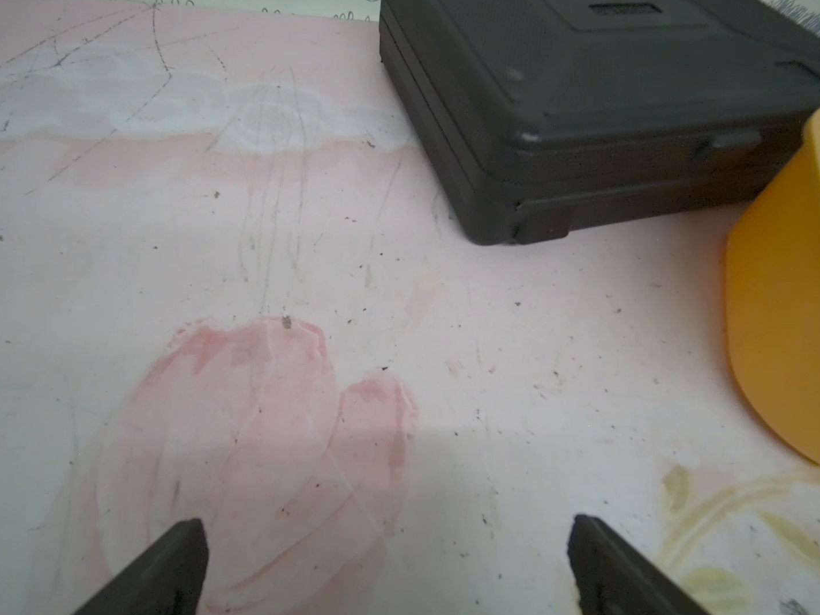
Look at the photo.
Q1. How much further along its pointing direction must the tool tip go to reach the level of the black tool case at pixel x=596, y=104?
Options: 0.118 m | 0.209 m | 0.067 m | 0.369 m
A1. 0.118 m

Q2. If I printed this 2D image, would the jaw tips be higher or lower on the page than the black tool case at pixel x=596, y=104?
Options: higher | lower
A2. lower

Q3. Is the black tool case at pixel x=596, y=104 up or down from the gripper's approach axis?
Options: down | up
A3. up

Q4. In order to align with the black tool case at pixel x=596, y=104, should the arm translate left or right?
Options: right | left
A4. right

